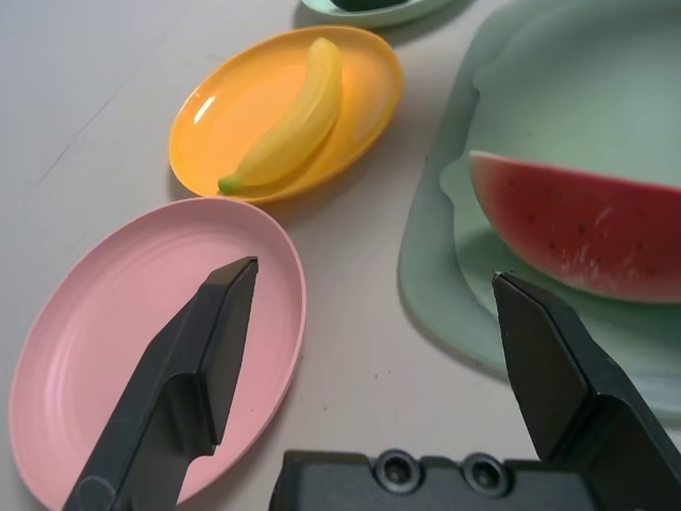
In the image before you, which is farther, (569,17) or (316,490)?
(569,17)

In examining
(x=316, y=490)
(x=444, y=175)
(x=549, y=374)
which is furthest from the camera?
(x=444, y=175)

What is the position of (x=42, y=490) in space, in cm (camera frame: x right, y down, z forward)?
(-15.8, 12.3, 22.1)

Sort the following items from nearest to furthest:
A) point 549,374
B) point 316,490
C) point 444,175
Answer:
point 316,490, point 549,374, point 444,175

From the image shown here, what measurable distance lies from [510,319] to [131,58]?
54.1 centimetres

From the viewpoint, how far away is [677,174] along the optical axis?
9.11 inches

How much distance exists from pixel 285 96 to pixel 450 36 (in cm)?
15.0

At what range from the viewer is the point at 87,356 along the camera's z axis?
0.280 meters

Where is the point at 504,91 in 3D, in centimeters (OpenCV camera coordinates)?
(12.0, -12.1, 30.4)

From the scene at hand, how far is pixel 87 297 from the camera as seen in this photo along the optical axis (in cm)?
30.1

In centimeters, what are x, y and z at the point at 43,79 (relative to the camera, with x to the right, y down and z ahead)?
(-37.3, -22.4, 52.3)

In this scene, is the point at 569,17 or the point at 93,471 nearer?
the point at 93,471

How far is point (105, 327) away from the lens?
0.290 m

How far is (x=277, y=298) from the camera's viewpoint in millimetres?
266

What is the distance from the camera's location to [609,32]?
0.303m

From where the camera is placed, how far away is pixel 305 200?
31.0 centimetres

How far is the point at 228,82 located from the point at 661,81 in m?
0.344

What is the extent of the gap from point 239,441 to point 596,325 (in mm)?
190

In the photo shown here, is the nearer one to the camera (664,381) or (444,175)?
(664,381)

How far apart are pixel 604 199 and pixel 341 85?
8.88 inches

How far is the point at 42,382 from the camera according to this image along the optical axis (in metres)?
0.267

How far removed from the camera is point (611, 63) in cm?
28.7

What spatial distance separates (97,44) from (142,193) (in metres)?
0.302
